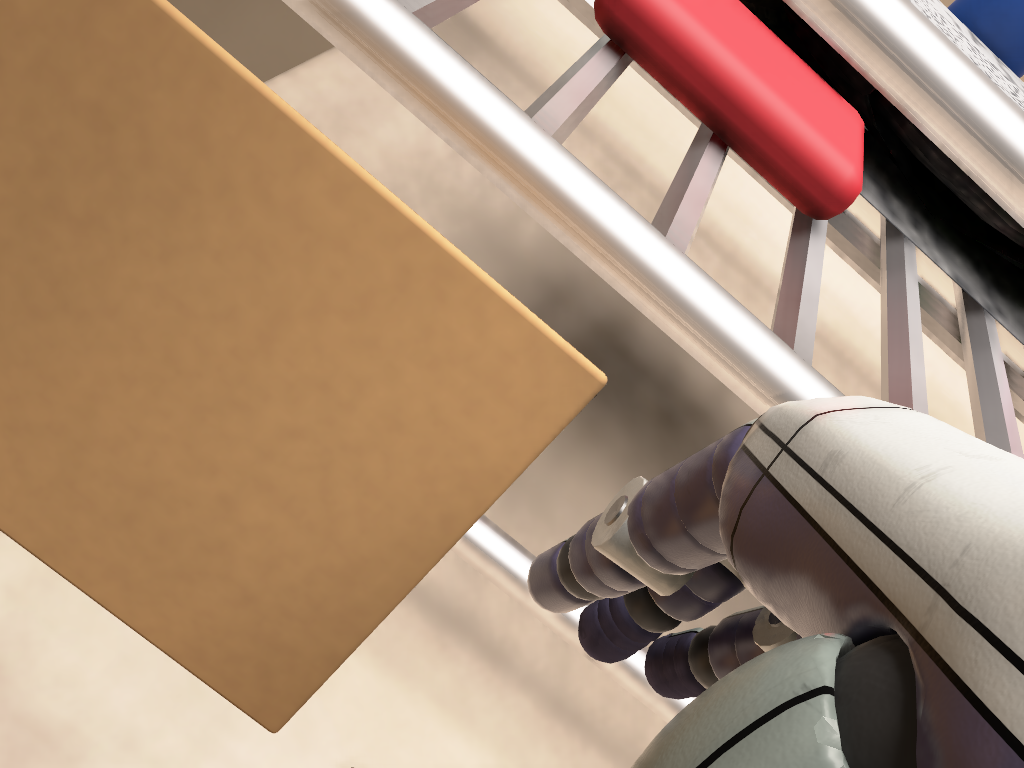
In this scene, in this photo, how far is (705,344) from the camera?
0.287m

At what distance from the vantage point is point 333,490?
0.577ft

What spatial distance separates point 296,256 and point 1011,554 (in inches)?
4.88

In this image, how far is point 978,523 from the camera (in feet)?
0.260

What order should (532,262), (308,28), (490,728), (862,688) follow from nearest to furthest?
(862,688) < (490,728) < (532,262) < (308,28)

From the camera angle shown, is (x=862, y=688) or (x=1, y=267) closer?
(x=862, y=688)

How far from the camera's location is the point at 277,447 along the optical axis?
0.174 metres

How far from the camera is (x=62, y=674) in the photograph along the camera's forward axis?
0.341 m

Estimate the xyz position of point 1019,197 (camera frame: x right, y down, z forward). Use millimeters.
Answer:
(134, -49, 244)

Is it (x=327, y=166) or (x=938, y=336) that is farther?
(x=938, y=336)

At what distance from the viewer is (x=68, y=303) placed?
0.170m

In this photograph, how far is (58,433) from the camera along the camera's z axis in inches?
7.01

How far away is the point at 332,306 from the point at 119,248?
0.040 metres

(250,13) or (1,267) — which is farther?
(250,13)

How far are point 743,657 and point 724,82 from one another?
0.786ft

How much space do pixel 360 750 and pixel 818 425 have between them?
33.3cm

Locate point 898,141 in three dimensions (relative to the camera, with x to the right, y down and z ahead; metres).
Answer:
(0.214, -0.134, 0.513)

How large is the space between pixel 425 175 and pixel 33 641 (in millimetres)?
438

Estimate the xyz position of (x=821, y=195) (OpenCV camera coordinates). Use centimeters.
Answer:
(12.0, -7.3, 35.8)

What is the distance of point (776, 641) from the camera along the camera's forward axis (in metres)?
0.169

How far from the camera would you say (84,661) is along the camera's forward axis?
1.142 ft

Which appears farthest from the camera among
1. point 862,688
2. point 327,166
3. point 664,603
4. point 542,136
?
point 542,136

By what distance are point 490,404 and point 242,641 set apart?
0.073m
